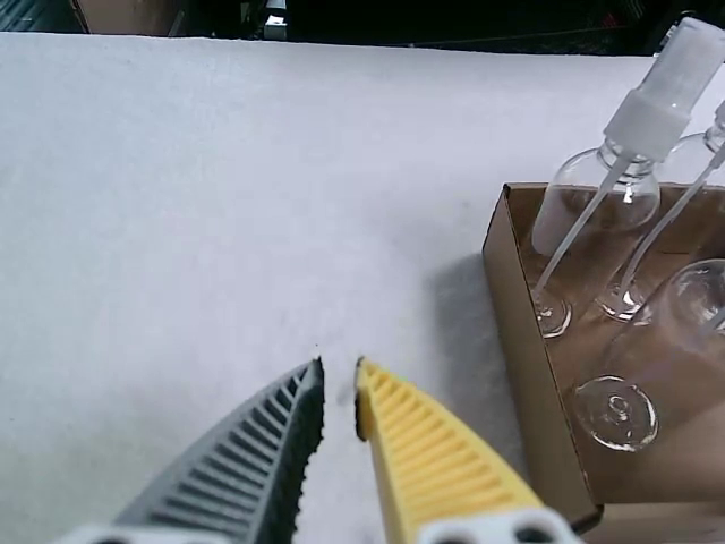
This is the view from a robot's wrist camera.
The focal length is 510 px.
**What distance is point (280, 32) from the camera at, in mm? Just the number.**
656

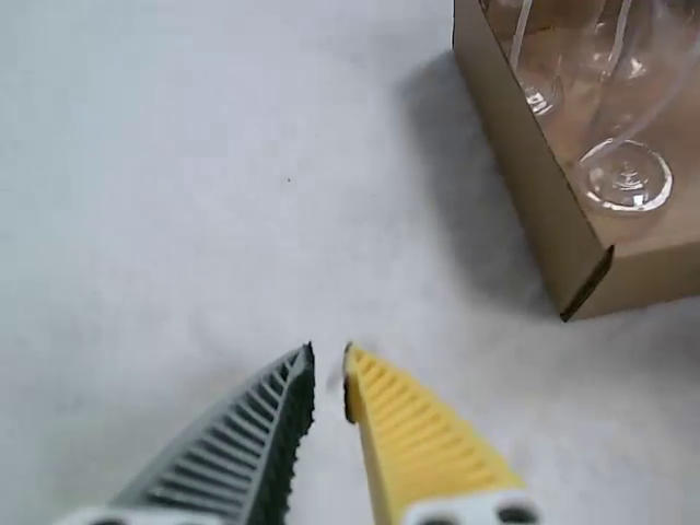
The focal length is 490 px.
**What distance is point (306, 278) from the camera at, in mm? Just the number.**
213

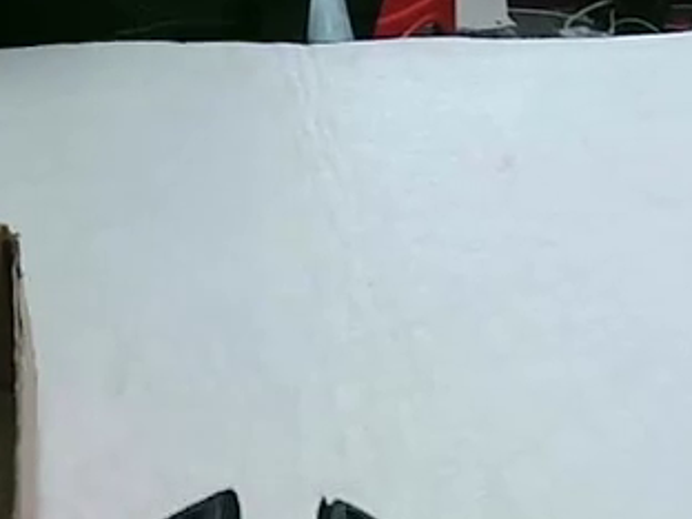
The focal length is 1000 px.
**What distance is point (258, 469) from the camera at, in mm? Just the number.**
275

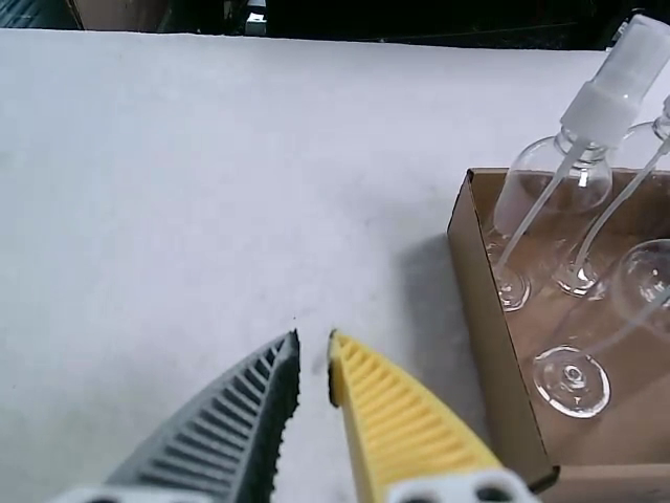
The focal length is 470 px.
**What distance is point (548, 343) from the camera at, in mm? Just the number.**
257

